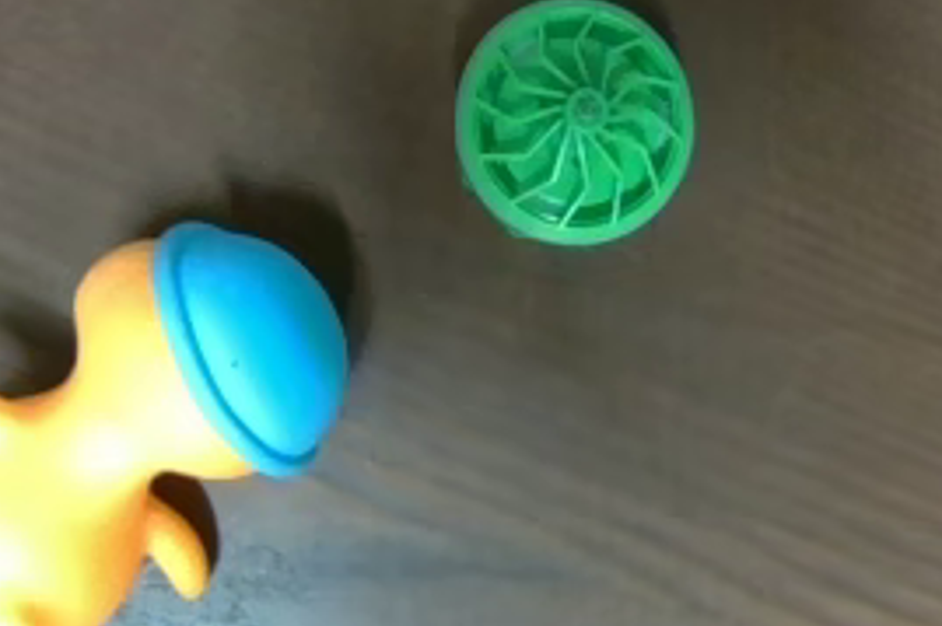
- the blue cap z distance from camera: 21.6 cm
- the blue cap longest dimension: 4.9 cm
